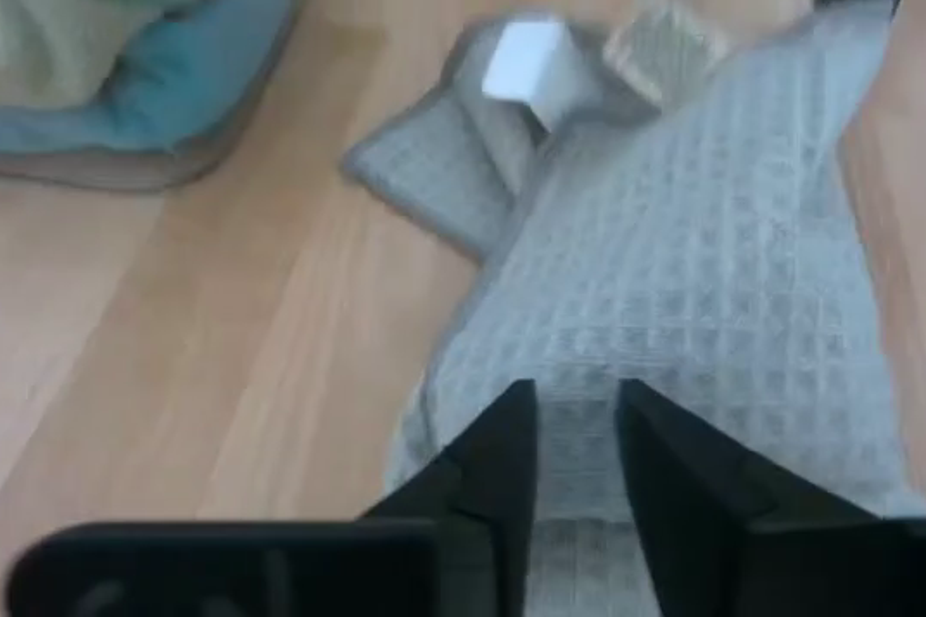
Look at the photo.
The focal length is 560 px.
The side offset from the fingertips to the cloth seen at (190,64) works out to 11.2 cm to the left.
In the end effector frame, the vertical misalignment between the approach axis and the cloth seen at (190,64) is 6.8 cm up.
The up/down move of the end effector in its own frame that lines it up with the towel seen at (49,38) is 7.2 cm up.
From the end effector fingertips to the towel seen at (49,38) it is 15.6 cm.
